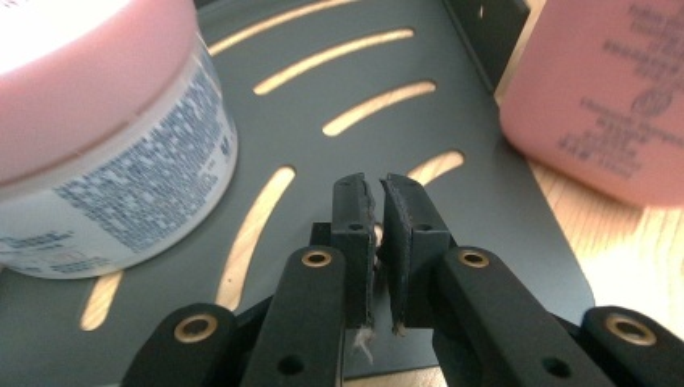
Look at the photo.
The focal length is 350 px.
What's the depth to the pink bottle at 596,89? 10.2 cm.
Tell me the distance between the camera and the tray at 484,176. 13.1 cm.
camera to the spot at 492,24 distance pls 14.6 cm.
quick q: the spot at 588,129 under 5 cm from the cam? Write 1 for yes and 0 for no. 0
Compute the depth of the spot at 192,31 in camera coordinates. 9.5 cm.
